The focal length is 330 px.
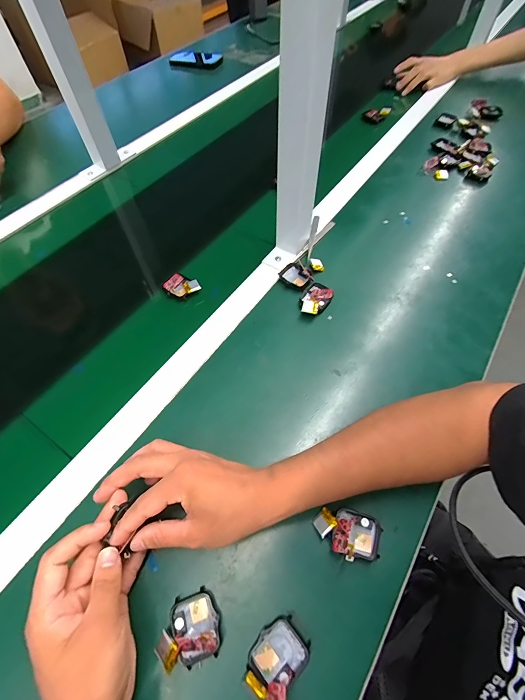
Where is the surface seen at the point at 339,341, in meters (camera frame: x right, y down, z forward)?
(0.101, -0.011, 0.431)

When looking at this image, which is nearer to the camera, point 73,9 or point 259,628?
point 259,628

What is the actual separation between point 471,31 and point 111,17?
2.054 meters

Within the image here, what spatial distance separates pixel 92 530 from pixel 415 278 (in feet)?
1.616

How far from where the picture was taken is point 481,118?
2.214ft

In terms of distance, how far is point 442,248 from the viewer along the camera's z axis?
50.9cm

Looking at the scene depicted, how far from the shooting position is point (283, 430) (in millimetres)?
369

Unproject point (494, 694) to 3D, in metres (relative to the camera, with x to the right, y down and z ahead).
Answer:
(0.165, 0.244, 0.231)

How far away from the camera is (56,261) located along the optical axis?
2.807 feet

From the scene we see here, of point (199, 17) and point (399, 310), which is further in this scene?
point (199, 17)

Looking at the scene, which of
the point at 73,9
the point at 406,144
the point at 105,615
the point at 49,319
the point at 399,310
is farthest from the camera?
the point at 73,9

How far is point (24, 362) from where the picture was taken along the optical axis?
3.055 feet

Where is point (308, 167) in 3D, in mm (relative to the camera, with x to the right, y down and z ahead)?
(56, -221, 395)

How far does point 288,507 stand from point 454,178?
2.108 ft

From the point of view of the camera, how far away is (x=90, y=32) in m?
1.756

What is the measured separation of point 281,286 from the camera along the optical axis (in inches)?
18.66

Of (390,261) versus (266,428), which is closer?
(266,428)

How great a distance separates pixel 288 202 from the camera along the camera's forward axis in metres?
0.442

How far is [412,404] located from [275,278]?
0.852ft

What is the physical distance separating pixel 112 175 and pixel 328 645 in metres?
0.797

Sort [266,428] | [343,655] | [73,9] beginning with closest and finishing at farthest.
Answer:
[343,655]
[266,428]
[73,9]

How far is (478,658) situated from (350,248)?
487 mm

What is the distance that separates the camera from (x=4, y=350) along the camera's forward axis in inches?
35.38
